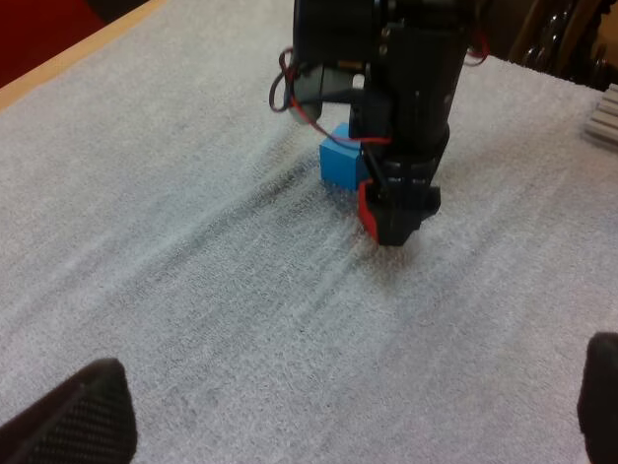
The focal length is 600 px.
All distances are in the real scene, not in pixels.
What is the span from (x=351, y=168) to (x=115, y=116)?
10.89 inches

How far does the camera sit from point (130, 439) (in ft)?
0.32

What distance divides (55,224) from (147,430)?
229 mm

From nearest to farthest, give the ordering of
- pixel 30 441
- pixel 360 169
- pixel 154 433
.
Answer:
pixel 30 441, pixel 154 433, pixel 360 169

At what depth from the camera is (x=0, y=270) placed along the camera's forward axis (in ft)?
1.67

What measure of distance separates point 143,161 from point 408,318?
0.31 meters

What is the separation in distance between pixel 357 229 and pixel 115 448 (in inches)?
17.05

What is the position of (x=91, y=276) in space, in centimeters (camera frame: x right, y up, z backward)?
(-17.9, -3.7, -49.9)

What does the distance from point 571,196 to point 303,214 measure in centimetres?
23.6

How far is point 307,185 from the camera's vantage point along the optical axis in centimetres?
55.8

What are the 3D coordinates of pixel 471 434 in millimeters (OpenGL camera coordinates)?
(105, -132, -388)

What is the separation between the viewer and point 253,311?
465 mm

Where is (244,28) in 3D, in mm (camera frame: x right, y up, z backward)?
(-79, 254, -757)

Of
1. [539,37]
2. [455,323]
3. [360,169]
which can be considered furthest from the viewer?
[539,37]

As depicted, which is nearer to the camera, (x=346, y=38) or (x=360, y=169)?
(x=346, y=38)

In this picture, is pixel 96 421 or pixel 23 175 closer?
pixel 96 421

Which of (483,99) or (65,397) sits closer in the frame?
(65,397)

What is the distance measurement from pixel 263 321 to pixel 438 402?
0.464ft

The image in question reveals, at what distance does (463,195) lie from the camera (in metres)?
0.54

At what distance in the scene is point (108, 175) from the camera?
0.58 metres

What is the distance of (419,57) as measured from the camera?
13.87 inches

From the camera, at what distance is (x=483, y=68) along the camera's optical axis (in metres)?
0.67

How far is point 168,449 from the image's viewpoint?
0.40 m
